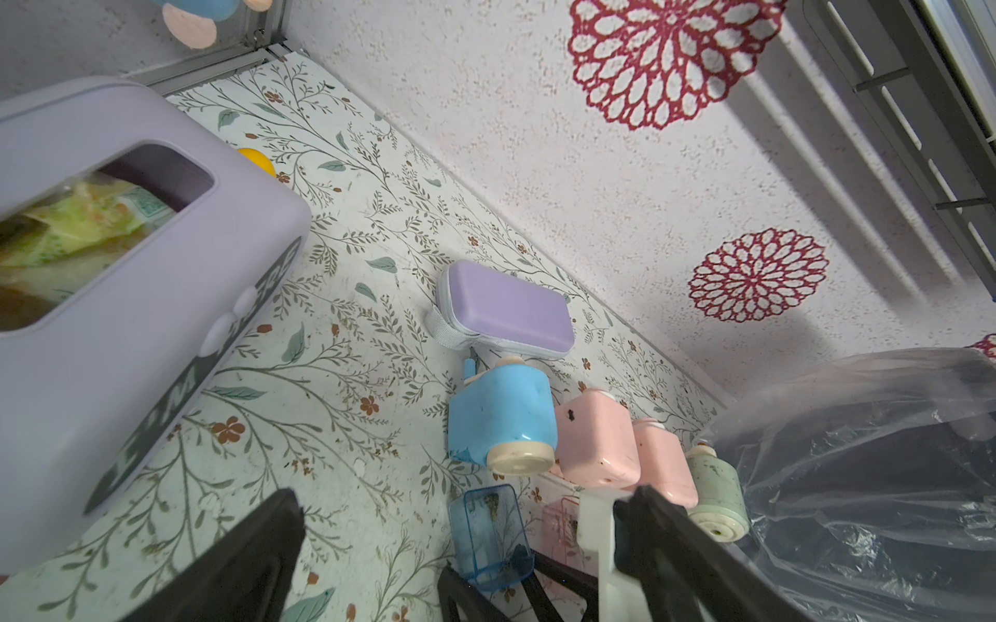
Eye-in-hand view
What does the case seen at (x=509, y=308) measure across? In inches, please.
~3.0 inches.
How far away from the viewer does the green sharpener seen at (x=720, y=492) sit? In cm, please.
~33.9 centimetres.
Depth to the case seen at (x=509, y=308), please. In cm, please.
~33.7 centimetres.
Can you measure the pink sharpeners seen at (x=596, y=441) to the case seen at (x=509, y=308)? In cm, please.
~13.3 centimetres.
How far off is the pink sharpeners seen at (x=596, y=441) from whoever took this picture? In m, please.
~0.282 metres.
